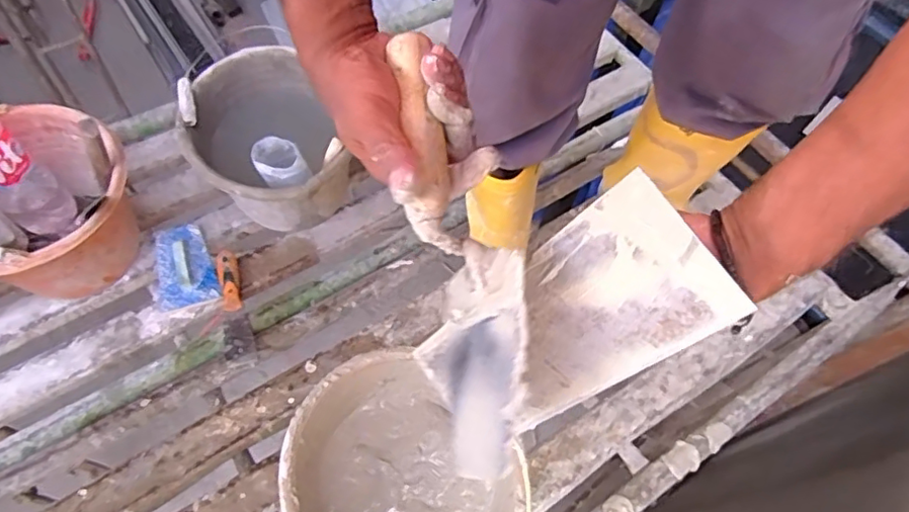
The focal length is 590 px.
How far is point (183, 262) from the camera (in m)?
0.946
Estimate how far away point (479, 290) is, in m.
0.354
